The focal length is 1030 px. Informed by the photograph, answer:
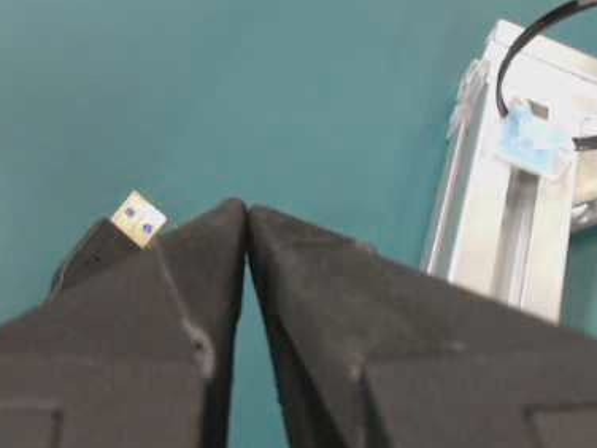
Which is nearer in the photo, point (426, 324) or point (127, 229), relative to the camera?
point (426, 324)

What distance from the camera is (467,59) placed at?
1.132 ft

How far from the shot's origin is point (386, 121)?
319 millimetres

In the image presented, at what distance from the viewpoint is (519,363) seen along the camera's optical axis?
80 mm

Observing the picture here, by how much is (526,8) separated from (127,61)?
0.494ft

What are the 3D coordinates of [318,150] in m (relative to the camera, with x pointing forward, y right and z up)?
(0.304, 0.006, 0.022)

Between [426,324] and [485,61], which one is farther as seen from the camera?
[485,61]

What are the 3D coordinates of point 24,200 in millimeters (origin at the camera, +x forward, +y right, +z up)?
(262, -71, 6)

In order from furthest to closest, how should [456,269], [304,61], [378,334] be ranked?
1. [304,61]
2. [456,269]
3. [378,334]

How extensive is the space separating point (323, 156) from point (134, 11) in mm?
74

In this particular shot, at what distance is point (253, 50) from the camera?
31.9 cm

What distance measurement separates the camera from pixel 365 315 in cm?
9.2

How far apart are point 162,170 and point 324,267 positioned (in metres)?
0.180

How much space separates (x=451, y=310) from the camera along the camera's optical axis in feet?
0.303

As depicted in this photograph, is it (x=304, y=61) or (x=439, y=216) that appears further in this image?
(x=304, y=61)

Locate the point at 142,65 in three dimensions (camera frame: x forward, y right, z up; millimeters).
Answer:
(302, -46, 47)

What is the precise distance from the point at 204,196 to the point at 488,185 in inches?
2.98

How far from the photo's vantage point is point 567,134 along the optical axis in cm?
28.5

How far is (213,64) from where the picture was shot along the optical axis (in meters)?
0.311

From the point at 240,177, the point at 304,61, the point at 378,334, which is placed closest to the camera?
the point at 378,334

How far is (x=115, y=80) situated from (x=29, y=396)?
0.231 m

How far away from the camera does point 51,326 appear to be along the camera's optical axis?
85mm

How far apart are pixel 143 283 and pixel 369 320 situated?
22 mm
